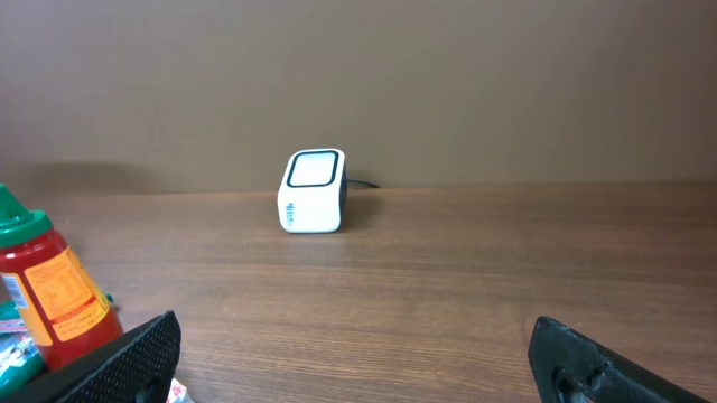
[request] Does the end effector need a leftward or rightward shift to align with the white barcode scanner?
[reply] left
[request] At what distance from the camera does the bottle appear? Measure in cm. Just the number.
[reply] 30.2
[request] How far left/right must the TCP travel to sit in line with the bottle? Measure in cm. Just the number. Use signs: + is right.
[reply] -24.1
[request] what's the forward distance to the white barcode scanner from the fingertips along the gripper's axis
Measure in cm. Just the number.
[reply] 39.7
